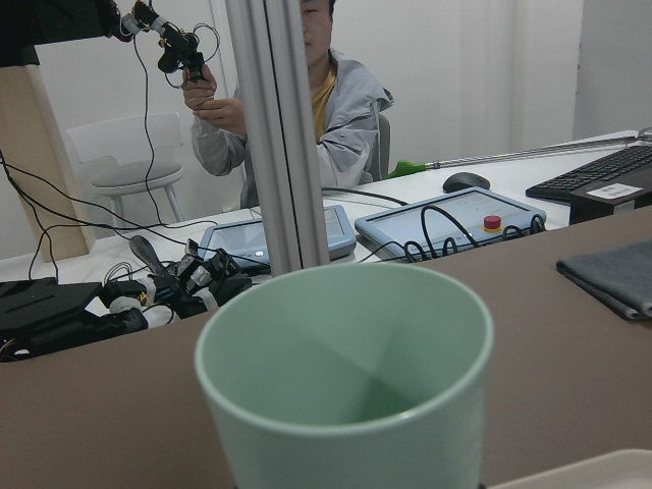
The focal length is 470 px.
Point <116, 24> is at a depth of 36.7 inches.
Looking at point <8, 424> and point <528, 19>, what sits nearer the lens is point <8, 424>.
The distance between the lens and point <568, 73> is 78.0 inches.
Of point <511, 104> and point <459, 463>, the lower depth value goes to point <459, 463>.
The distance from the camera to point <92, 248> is 41.8 inches.
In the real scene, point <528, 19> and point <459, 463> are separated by 93.1 inches, point to point.
